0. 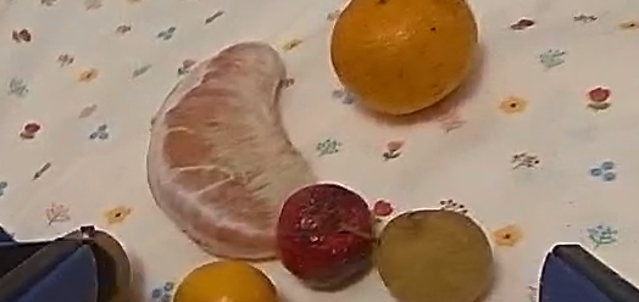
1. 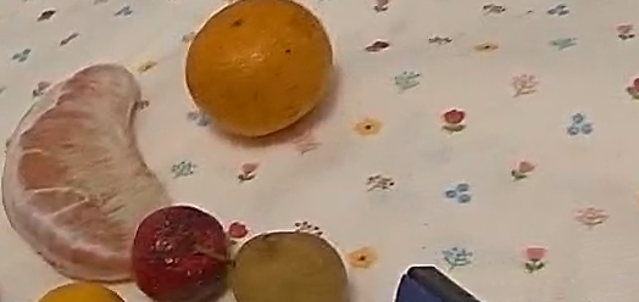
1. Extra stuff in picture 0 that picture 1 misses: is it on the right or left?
Left
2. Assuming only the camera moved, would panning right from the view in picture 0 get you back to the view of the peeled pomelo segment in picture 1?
Yes
